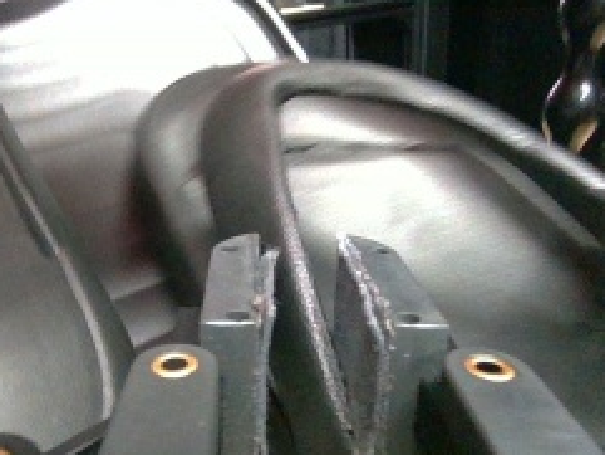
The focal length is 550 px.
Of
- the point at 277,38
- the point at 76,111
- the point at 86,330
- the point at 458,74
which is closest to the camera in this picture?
the point at 86,330

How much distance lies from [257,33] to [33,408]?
227 millimetres

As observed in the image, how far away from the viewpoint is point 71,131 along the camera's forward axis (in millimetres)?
213

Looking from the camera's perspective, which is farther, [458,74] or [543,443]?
[458,74]

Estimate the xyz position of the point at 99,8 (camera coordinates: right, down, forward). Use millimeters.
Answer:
(-103, -110, 269)

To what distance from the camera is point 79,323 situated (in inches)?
5.20

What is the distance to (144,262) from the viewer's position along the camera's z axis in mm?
179

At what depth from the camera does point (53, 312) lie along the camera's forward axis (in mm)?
133

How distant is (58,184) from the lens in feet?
0.63

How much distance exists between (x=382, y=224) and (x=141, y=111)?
0.413 ft

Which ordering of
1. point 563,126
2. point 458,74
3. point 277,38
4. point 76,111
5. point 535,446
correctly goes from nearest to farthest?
point 535,446, point 563,126, point 76,111, point 277,38, point 458,74

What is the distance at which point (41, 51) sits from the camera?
24.2cm

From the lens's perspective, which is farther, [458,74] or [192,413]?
[458,74]

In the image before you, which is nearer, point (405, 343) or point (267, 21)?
point (405, 343)

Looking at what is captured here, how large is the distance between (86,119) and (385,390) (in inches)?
7.49

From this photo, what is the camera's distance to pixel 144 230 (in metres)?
0.19

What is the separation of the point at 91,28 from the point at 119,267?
0.477 ft

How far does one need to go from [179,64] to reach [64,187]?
0.320 feet

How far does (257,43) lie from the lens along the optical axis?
0.28 meters

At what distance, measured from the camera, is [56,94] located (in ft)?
0.74

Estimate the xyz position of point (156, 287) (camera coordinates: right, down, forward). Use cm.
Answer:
(-4.8, 2.0, 17.5)

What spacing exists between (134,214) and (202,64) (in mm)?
106

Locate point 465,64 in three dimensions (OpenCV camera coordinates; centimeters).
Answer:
(41.8, -42.2, 148.2)
